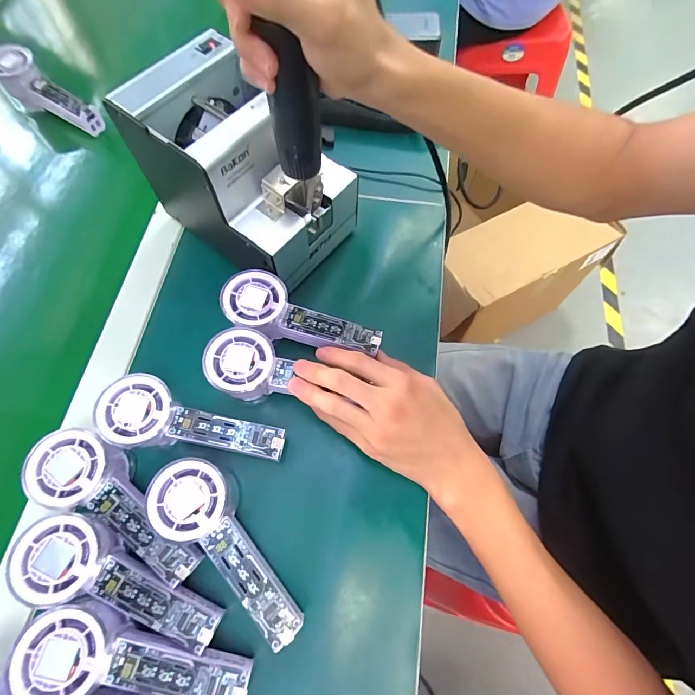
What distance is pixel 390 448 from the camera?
312 millimetres

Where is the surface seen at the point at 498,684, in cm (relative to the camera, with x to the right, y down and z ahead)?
(37.1, 82.9, 96.6)

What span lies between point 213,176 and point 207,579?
1.052 feet

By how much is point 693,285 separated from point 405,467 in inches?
57.11

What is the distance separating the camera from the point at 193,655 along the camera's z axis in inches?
10.63

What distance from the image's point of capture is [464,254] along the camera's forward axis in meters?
0.90

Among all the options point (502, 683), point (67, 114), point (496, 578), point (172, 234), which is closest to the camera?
point (496, 578)

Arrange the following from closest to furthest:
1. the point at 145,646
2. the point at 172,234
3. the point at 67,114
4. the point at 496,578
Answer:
the point at 145,646
the point at 496,578
the point at 172,234
the point at 67,114

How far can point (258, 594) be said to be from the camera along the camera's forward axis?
0.28 m

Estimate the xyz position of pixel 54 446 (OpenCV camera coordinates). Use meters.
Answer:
(-0.223, 0.075, 0.299)

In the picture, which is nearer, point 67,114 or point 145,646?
point 145,646

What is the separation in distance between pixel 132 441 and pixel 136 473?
60 mm

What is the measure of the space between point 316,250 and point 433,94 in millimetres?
185

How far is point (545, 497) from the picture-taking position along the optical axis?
1.430 feet

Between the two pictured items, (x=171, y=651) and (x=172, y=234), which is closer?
(x=171, y=651)

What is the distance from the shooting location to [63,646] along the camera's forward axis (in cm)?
25.5

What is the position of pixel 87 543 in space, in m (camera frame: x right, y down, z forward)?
(-0.184, 0.139, 0.279)

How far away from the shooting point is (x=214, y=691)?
0.856 feet

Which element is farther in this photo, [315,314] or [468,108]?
[315,314]

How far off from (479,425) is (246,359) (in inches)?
14.18

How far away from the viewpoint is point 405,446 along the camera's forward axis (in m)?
0.31

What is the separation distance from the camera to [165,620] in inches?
10.88

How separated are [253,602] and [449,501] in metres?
0.16
